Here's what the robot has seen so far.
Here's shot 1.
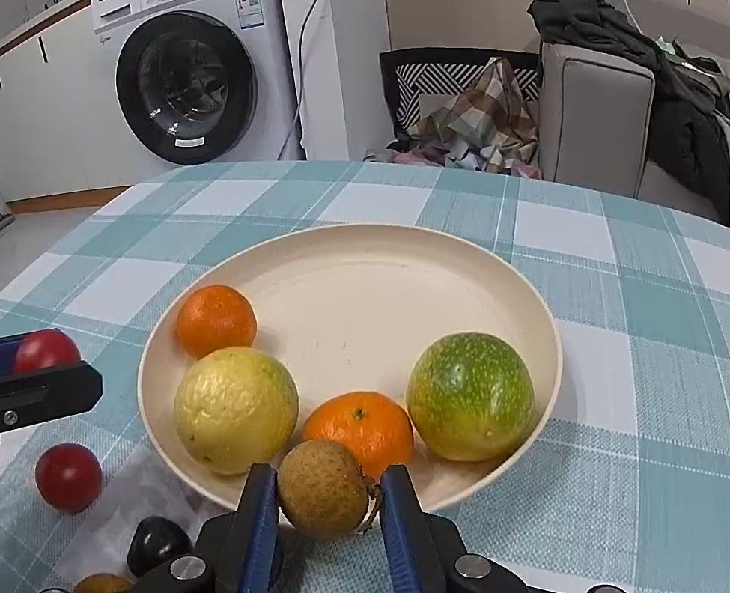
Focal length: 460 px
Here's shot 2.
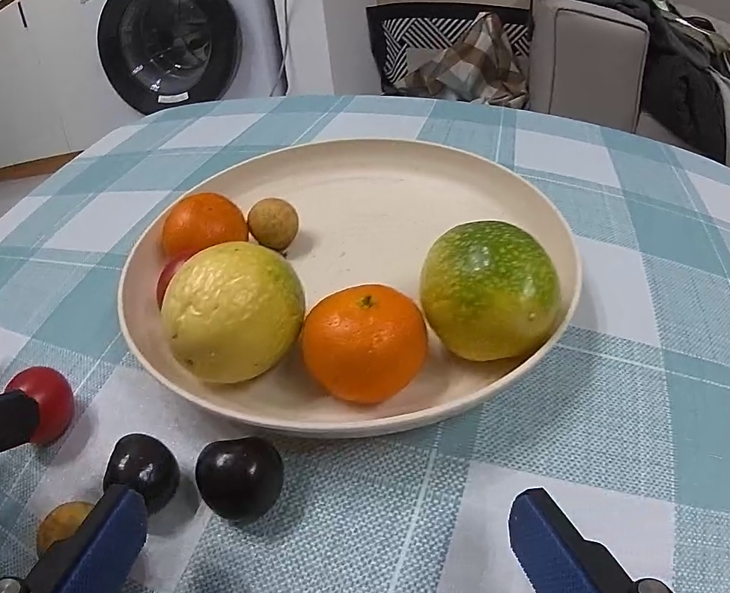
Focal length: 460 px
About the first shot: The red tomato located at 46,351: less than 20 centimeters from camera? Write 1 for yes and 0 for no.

1

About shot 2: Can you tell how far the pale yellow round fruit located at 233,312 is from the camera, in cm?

Approximately 13.3 centimeters.

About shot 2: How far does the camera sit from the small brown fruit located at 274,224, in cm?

The depth is 20.9 centimeters.

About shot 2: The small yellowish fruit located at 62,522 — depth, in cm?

I'd estimate 10.0 centimeters.

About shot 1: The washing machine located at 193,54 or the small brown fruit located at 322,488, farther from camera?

The washing machine, by depth.

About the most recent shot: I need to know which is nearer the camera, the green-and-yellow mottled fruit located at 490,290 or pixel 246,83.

The green-and-yellow mottled fruit located at 490,290.

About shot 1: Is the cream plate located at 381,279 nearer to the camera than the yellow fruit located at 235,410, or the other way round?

Should be the yellow fruit.

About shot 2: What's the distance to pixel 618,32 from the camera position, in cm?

Its depth is about 63.4 centimeters.

